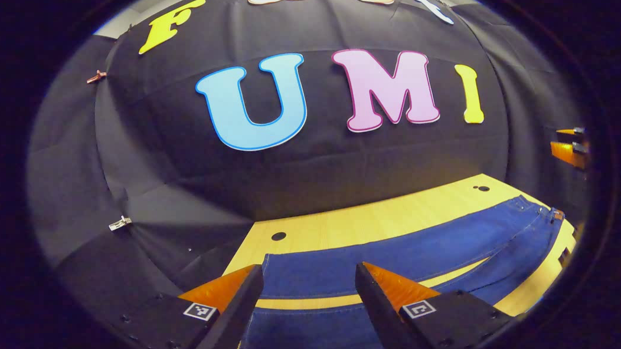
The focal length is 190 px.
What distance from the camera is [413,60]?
407 mm

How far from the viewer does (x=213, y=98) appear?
433mm

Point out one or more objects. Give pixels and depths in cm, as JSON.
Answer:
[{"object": "wooden table", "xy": [355, 224], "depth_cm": 57.5}]

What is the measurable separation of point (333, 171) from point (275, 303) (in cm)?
44.0

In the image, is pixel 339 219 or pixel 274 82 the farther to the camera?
pixel 339 219

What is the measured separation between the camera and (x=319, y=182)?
0.586 meters

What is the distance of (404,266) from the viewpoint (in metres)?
0.349

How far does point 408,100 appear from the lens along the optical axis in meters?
0.459

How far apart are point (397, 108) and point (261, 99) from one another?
0.375 metres

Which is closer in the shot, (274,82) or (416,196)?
(274,82)

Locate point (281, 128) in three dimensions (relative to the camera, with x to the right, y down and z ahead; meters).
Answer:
(-0.076, -0.138, 0.484)

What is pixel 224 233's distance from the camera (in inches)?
25.39

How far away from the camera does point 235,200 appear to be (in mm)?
607

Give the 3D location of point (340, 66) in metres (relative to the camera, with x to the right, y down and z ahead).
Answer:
(0.082, -0.328, 0.422)

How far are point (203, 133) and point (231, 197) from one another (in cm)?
25.9

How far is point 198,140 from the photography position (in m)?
0.490

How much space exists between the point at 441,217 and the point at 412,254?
206 millimetres
